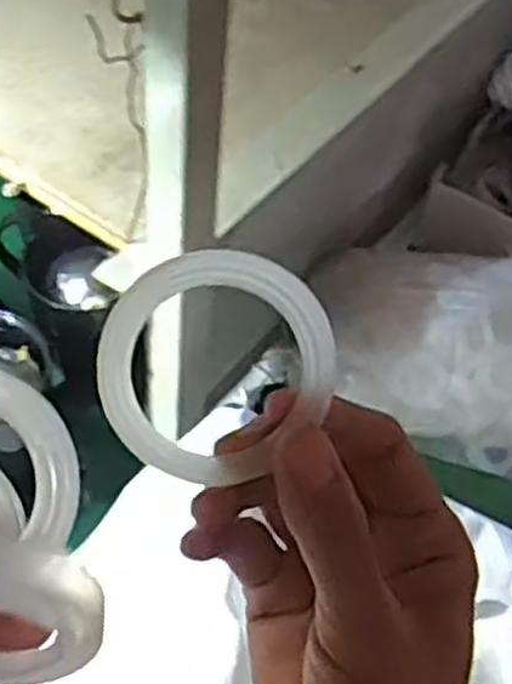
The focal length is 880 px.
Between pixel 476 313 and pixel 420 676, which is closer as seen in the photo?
pixel 420 676

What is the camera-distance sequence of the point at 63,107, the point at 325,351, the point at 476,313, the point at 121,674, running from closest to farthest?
the point at 325,351 → the point at 121,674 → the point at 63,107 → the point at 476,313

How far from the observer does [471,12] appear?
90.6 centimetres

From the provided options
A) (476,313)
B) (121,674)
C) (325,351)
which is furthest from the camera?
(476,313)

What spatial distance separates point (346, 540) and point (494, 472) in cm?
74.4

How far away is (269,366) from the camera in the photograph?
96.9 centimetres

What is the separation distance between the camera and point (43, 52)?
888 mm

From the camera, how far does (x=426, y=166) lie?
3.565 feet

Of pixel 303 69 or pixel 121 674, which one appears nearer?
pixel 121 674

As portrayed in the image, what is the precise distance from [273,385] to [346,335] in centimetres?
14.8

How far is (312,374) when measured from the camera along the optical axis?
9.75 inches

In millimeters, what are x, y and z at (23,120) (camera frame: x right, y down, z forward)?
(-209, -198, 790)

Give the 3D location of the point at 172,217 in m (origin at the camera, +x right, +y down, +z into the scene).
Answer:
(-0.055, -0.081, 0.580)

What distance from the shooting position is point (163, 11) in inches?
18.55

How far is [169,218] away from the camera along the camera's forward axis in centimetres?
58.4

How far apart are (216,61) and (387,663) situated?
0.367m

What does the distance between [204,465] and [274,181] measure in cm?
53.4

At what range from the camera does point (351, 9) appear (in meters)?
0.937

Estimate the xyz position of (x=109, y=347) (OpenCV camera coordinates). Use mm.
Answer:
(-40, 2, 243)

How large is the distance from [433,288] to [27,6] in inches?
20.81

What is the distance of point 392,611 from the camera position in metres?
0.253

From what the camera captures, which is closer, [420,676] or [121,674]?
[420,676]

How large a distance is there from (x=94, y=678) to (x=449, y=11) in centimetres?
72.4
